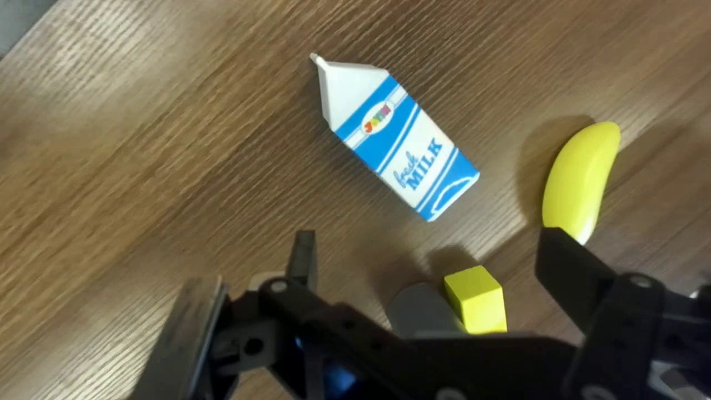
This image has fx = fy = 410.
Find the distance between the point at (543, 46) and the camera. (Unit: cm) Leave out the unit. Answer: 24.7
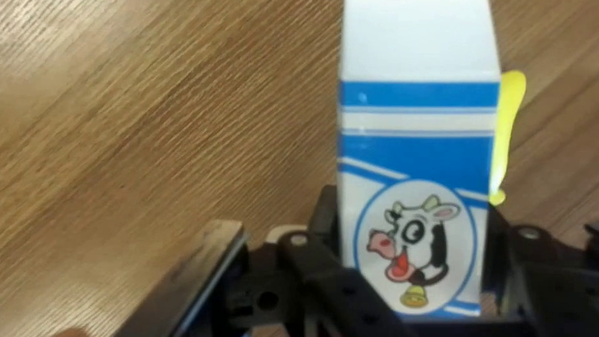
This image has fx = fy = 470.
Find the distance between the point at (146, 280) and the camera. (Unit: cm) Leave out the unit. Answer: 35.0
